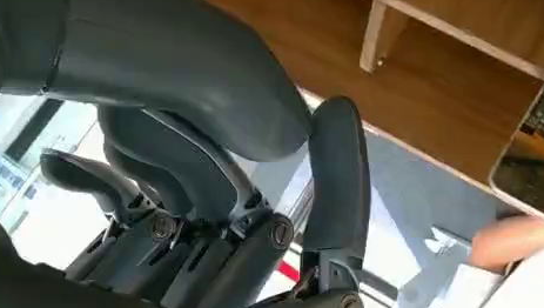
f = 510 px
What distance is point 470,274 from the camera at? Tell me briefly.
I'd estimate 89.7 centimeters.
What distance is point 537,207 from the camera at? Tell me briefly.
I'd estimate 9.7 centimeters.
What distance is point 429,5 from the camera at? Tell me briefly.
I'd estimate 12.9 centimeters.
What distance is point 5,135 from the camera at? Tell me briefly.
I'd estimate 363.4 centimeters.
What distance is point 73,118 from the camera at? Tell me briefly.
I'd estimate 342.2 centimeters.
